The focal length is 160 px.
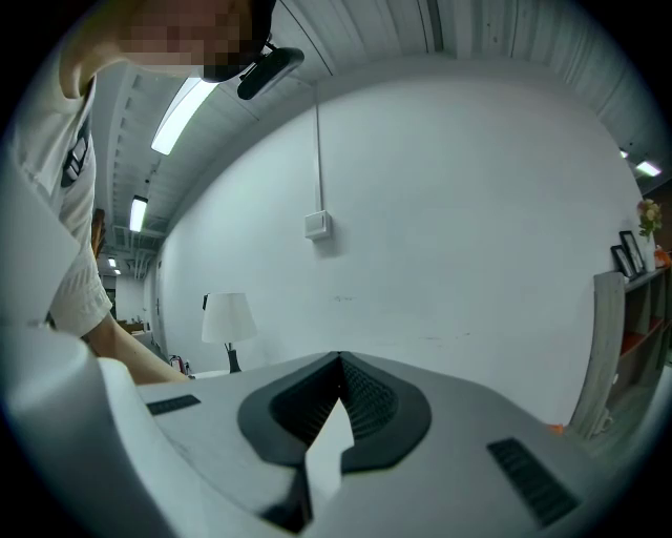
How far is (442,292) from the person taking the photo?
15.89 inches

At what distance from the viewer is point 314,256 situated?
1.912 feet

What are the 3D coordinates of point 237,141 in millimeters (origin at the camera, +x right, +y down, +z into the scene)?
(-916, -1175, 1037)

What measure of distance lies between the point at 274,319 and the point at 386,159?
0.785 meters

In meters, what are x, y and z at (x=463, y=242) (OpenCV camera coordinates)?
(0.361, -0.086, 0.388)

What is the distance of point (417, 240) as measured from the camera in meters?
0.444

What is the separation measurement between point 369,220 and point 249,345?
2.650ft

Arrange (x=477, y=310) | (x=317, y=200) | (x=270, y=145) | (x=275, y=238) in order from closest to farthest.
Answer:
1. (x=477, y=310)
2. (x=317, y=200)
3. (x=275, y=238)
4. (x=270, y=145)

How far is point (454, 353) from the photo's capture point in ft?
1.215

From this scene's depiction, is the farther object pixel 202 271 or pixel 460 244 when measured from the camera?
pixel 202 271

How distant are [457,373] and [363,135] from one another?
93.4 cm

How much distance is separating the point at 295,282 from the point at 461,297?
1.860 ft

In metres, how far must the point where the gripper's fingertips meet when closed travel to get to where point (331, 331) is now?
0.452

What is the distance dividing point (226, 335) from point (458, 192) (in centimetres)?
88.5

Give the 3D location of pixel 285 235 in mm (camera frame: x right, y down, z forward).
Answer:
(-235, -155, 654)

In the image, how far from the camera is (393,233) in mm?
475

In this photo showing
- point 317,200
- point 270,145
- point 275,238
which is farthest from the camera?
point 270,145

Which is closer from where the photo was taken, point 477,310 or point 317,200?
point 477,310

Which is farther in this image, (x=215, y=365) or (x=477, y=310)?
(x=215, y=365)

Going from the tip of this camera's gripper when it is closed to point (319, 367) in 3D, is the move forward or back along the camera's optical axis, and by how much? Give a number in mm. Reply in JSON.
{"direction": "back", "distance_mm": 20}

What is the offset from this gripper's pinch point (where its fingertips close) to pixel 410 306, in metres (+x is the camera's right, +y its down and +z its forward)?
(0.214, 0.049, 0.331)

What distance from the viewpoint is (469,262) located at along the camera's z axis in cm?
37.8

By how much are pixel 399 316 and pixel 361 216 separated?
34.6cm

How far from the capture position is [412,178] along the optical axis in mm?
460

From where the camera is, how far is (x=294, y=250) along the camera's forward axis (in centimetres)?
62.4

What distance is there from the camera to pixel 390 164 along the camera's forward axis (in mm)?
493

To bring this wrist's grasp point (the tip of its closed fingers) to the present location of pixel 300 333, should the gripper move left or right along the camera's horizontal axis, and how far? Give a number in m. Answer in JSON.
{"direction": "left", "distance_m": 0.143}
